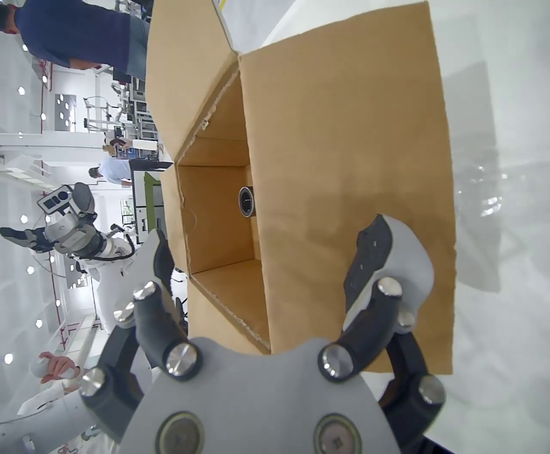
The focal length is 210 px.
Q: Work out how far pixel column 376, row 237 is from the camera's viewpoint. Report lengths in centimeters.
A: I'd estimate 9.3 centimeters.
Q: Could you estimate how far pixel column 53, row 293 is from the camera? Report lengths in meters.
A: Somewhere near 4.437 meters.
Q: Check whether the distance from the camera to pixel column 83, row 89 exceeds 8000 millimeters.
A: no
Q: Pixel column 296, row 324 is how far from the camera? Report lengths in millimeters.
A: I'd say 149 millimeters.
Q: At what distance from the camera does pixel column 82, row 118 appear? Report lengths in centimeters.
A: Close to 459.8 centimeters.
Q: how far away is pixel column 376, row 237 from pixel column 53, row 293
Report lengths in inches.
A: About 269.9 inches apart.
